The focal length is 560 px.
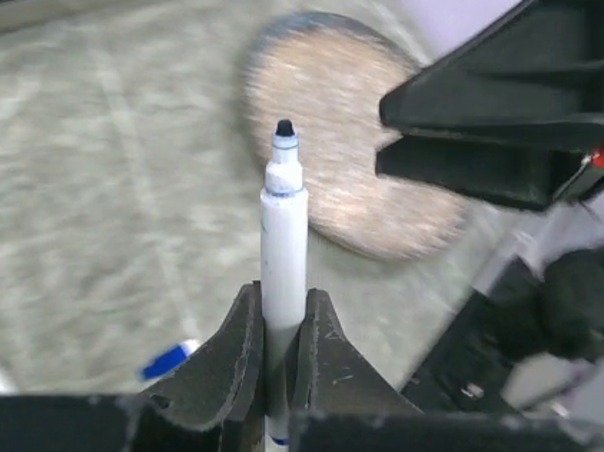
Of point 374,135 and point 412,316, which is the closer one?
point 412,316

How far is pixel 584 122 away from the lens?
0.614 feet

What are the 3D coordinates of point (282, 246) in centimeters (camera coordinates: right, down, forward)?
(-0.4, 0.4, 10.8)

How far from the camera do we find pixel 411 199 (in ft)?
1.805

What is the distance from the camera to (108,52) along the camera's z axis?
447mm

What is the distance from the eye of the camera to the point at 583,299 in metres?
0.431

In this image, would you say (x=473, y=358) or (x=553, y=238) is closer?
(x=473, y=358)

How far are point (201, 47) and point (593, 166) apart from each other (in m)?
0.374

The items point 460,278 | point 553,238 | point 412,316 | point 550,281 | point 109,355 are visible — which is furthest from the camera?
point 553,238

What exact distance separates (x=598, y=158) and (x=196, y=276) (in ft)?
0.932

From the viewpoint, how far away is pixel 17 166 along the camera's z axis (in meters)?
0.375

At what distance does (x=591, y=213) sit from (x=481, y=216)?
22.4 cm

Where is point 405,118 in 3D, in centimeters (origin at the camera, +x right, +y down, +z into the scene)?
(3.8, -3.9, 20.4)

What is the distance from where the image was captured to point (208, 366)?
9.0 cm

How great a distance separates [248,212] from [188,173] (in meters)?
0.056

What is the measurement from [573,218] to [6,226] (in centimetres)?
64.0

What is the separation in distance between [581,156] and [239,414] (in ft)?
0.636

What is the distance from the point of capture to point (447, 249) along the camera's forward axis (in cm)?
56.2

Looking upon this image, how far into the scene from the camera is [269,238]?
10.8 centimetres

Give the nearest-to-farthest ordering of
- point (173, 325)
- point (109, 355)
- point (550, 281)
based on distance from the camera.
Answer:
point (109, 355) < point (173, 325) < point (550, 281)

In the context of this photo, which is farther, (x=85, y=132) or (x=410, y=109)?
(x=85, y=132)

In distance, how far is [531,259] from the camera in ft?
2.056

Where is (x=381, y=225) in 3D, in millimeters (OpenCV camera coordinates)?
(73, -1, 516)
